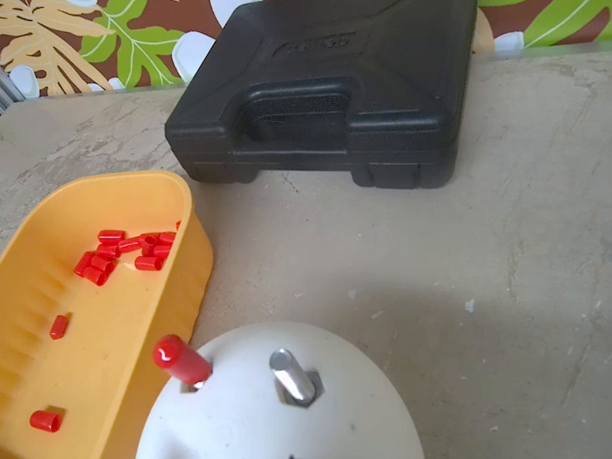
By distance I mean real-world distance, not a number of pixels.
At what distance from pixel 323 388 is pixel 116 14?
527 millimetres

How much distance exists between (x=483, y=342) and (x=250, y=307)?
0.495 ft

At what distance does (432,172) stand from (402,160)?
2.3cm

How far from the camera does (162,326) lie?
9.27 inches

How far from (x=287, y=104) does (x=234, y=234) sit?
0.347 ft

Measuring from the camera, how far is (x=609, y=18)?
14.81 inches

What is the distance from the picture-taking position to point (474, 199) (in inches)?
11.76

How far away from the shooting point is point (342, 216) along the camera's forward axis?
12.49 inches

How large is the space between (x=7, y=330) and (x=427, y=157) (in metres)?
0.33

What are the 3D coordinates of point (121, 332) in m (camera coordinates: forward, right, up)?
(0.299, -0.146, -0.076)

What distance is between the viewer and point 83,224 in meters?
0.34

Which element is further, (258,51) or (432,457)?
(258,51)

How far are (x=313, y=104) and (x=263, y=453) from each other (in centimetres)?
25.3

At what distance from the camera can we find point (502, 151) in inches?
12.49

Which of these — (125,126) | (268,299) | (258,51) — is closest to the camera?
(268,299)

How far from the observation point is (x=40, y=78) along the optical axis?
2.037 feet

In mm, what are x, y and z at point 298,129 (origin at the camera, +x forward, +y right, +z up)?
(320, -7, 71)

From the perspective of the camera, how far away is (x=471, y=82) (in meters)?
0.37

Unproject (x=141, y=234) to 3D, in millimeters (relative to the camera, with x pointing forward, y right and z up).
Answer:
(346, -148, -4)

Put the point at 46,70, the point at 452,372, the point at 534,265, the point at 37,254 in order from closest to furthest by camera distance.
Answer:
the point at 452,372, the point at 534,265, the point at 37,254, the point at 46,70

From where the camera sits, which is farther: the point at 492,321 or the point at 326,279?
the point at 326,279

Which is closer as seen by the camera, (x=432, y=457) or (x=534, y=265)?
(x=432, y=457)

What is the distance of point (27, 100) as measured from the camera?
0.61m
